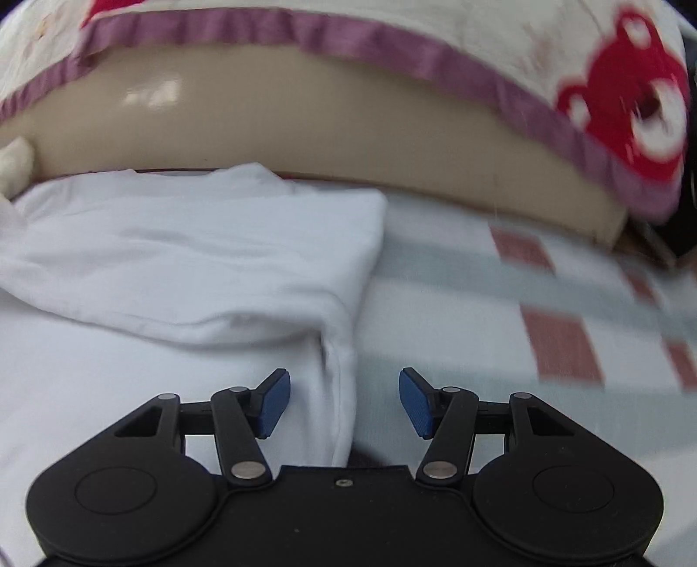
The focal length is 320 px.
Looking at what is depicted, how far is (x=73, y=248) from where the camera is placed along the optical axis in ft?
0.684

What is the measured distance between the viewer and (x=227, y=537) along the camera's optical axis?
0.128ft

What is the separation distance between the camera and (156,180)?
324mm

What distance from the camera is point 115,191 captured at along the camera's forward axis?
0.301 meters

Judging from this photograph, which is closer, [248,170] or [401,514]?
[401,514]

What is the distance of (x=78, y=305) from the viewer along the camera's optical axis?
0.571 ft

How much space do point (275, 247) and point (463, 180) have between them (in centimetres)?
24.7

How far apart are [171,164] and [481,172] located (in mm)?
387

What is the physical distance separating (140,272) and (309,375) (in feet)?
0.501

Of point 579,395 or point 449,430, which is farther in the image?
point 579,395

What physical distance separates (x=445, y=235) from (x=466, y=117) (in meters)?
0.134

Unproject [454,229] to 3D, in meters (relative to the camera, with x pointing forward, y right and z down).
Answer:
(0.312, 0.112, -0.074)

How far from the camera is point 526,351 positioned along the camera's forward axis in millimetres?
201

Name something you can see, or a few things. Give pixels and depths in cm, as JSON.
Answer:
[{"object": "striped mat", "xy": [523, 314], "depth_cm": 23.0}, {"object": "shirt", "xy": [183, 253], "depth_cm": 21.5}]

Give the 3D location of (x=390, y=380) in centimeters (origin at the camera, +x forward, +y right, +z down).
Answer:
(17.6, 2.6, 4.4)

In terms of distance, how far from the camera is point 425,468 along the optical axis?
0.057m

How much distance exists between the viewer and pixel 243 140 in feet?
1.095

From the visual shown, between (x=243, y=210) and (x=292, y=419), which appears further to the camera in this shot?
(x=243, y=210)
